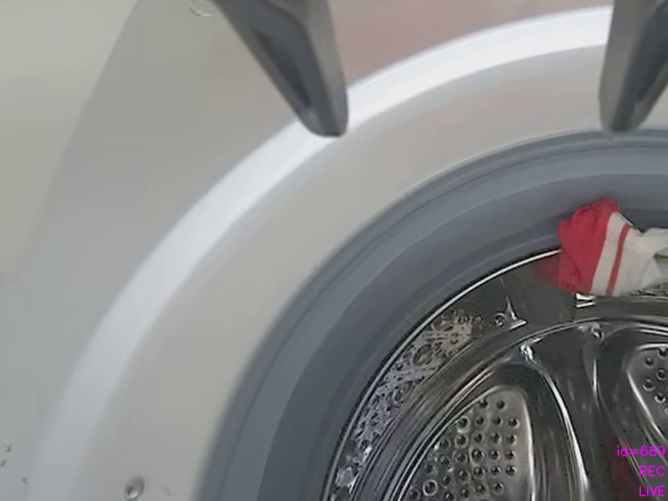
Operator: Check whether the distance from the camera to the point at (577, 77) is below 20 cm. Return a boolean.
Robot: false
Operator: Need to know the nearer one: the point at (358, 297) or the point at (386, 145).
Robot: The point at (358, 297) is in front.
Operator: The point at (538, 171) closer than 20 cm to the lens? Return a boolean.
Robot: false
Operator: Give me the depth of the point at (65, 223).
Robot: 36.0 cm.
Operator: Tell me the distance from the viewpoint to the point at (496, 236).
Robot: About 30.5 cm from the camera.
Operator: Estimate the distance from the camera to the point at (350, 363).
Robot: The depth is 29.3 cm.
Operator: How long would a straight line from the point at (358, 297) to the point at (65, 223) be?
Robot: 16.2 cm
